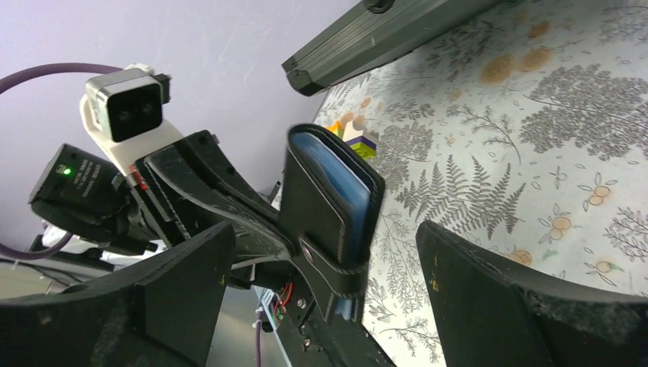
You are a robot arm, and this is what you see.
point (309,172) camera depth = 16.5 centimeters
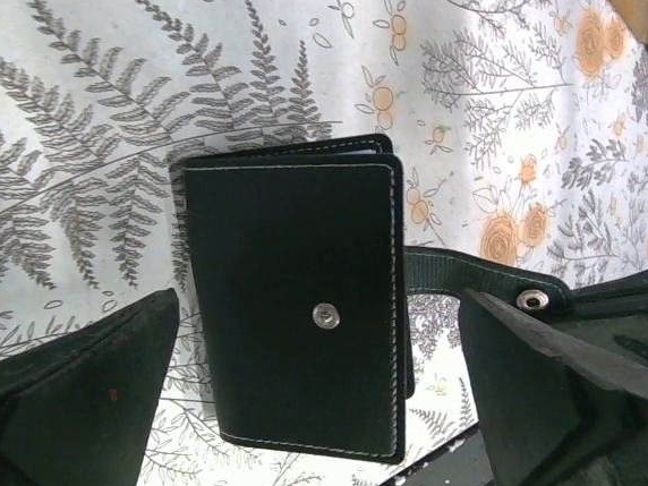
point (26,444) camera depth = 7.4 centimeters
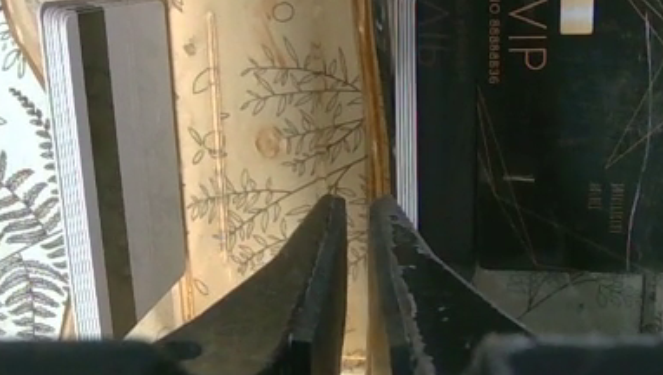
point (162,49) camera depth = 21.7 centimeters
